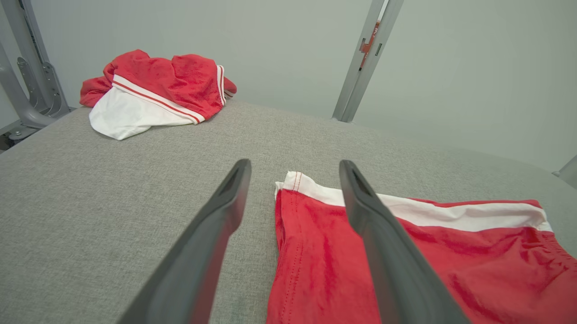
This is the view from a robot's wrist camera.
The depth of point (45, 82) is 28 inches.
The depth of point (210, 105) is 15 inches.
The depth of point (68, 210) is 8 inches.
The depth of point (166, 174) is 10 inches.
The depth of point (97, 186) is 8 inches.
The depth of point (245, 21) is 24 inches.
